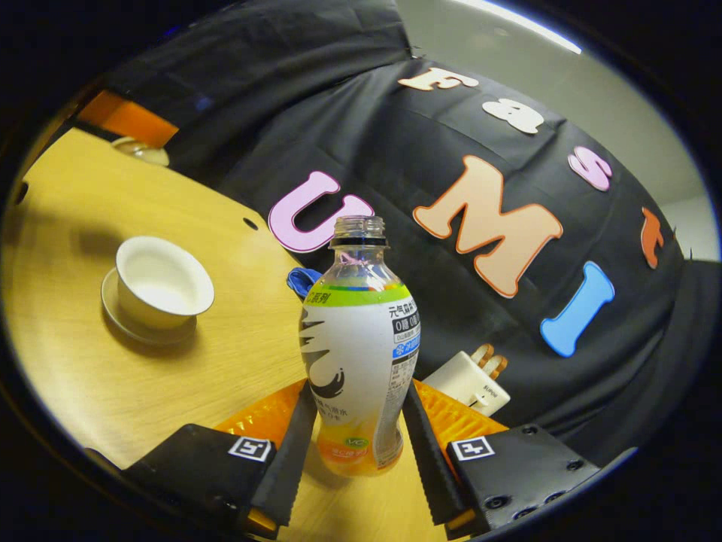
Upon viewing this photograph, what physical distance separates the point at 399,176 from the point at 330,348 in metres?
0.802

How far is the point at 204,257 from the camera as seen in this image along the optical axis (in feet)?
1.198

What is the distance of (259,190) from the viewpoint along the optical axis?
87.4 cm

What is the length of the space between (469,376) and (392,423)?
1.061 feet

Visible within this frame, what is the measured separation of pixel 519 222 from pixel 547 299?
0.960 feet

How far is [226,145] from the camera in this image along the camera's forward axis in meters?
0.714

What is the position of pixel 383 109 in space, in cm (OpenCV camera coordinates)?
(9.7, -80.0, 82.7)

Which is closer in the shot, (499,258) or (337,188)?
(499,258)

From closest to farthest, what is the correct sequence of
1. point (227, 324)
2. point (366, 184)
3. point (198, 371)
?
point (198, 371), point (227, 324), point (366, 184)

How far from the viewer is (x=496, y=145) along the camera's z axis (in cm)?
69.2

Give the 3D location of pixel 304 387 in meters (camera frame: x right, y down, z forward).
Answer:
(-0.033, 0.076, 0.122)

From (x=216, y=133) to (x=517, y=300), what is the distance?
1.215m

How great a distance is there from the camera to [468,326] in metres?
0.634

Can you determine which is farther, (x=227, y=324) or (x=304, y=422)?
(x=227, y=324)

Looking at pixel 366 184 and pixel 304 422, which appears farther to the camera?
pixel 366 184

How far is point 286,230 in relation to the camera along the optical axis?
2.667 ft

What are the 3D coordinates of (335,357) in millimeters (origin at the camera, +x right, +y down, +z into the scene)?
(-11, 41, 94)

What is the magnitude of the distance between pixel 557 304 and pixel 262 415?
831 millimetres

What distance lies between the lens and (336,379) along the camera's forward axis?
3.76 inches

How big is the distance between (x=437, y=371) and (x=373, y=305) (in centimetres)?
47.9

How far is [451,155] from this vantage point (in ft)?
2.401

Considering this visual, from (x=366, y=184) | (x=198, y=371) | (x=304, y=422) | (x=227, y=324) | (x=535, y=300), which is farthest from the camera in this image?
(x=366, y=184)

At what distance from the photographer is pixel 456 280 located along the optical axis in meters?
0.663
